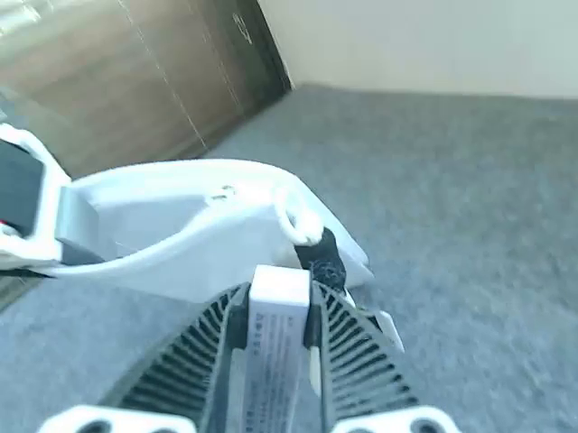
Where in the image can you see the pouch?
[181,226]

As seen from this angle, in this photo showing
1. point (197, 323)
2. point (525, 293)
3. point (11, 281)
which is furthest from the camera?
point (11, 281)

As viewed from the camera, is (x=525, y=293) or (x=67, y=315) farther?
(x=67, y=315)

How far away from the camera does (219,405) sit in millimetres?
87

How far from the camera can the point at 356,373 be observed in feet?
0.292

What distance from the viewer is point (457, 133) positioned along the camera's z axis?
17.34 inches

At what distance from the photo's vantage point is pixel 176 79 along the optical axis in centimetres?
59.7

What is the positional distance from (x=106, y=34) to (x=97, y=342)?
15.18 inches

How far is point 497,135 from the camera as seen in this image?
41.3cm

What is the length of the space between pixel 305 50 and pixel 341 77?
7.1 centimetres

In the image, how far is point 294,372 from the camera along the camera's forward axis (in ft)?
0.410

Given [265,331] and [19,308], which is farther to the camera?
[19,308]

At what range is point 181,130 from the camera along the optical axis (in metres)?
0.624

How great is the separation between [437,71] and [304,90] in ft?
0.872

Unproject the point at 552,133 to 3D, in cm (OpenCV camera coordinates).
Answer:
(23.7, -7.9, 38.4)

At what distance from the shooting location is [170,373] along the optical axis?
0.286 ft

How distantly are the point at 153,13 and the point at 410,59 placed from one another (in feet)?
1.144

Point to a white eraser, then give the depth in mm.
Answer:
[271, 347], 121 mm

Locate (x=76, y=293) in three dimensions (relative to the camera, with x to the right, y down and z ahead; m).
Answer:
(-0.265, 0.091, 0.486)
